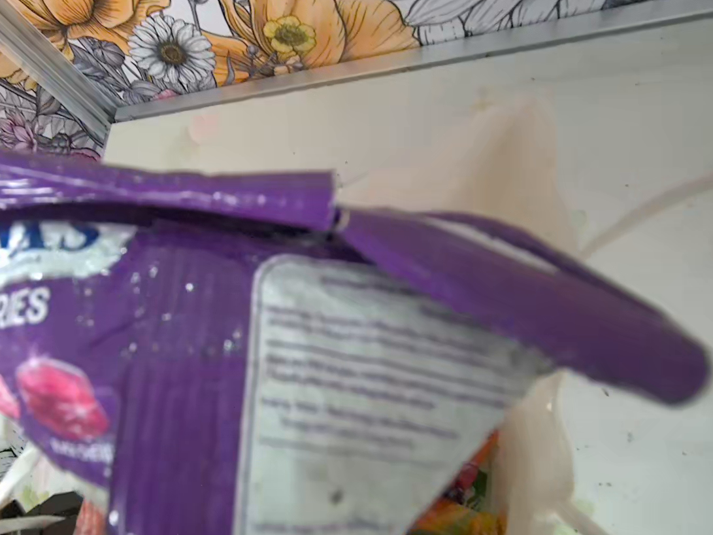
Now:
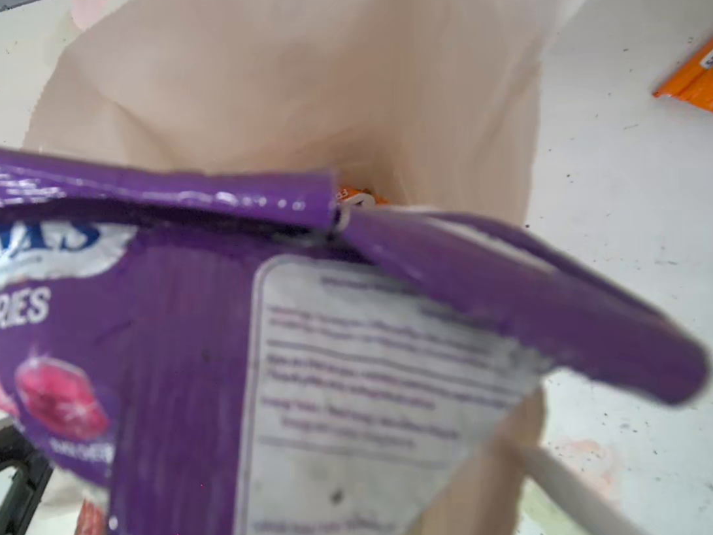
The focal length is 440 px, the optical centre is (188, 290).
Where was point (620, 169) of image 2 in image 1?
[691, 309]
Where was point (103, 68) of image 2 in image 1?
hidden
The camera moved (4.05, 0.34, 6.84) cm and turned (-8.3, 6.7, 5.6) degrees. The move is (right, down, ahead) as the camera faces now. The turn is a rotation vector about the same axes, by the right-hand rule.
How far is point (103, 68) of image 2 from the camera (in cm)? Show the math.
In image 1: hidden, so can't triangulate
Depth ≈ 13.2 cm
